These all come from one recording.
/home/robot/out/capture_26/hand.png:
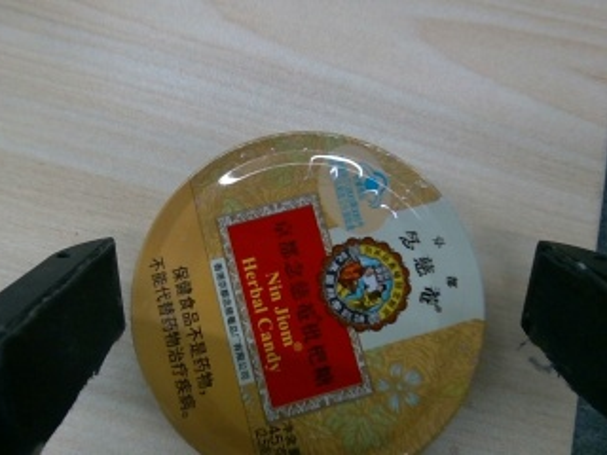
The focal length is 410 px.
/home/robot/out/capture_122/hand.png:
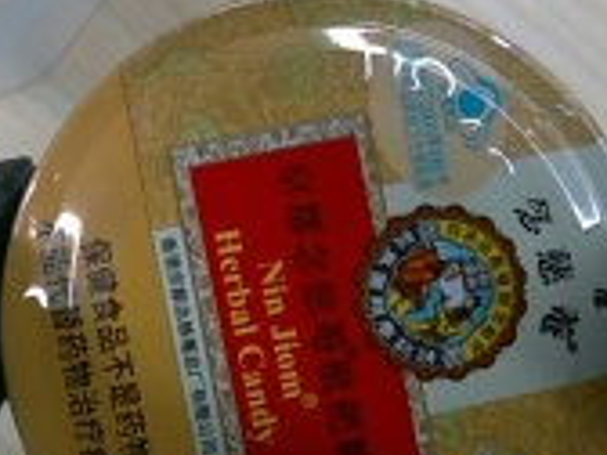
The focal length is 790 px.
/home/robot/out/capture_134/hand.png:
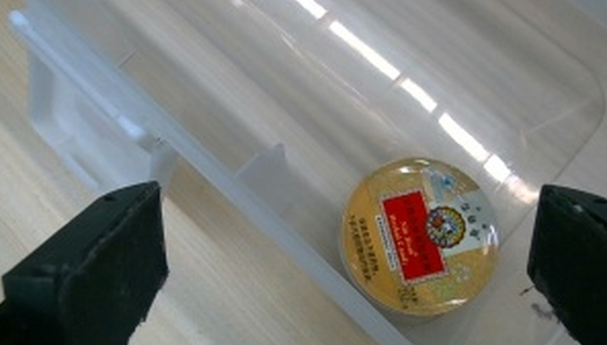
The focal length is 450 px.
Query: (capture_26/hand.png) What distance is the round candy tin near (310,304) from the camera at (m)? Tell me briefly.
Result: Roughly 0.082 m from the viewpoint.
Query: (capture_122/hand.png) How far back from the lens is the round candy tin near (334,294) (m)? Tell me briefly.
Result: Approximately 0.072 m.
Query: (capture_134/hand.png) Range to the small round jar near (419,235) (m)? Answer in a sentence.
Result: The camera is 0.193 m from the small round jar near (419,235).
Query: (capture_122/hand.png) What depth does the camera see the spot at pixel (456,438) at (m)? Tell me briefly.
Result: Roughly 0.074 m.
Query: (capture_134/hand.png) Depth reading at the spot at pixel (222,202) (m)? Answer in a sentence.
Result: The depth is 0.227 m.
